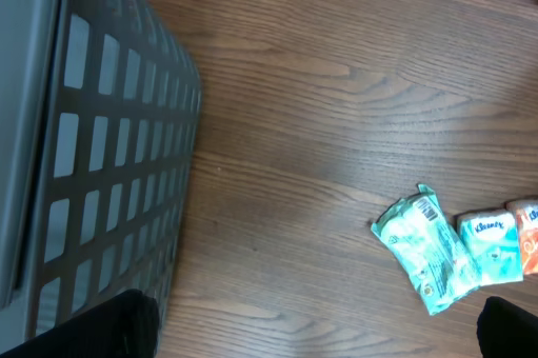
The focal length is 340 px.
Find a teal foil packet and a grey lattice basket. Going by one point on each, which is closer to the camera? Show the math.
Teal foil packet: at (413, 230), depth: about 35.7 cm
Grey lattice basket: at (120, 108), depth: about 17.3 cm
Depths: 17.3 < 35.7
Closer to the camera: grey lattice basket
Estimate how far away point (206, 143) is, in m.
0.37
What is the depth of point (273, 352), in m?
0.40
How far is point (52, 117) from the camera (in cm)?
10.6
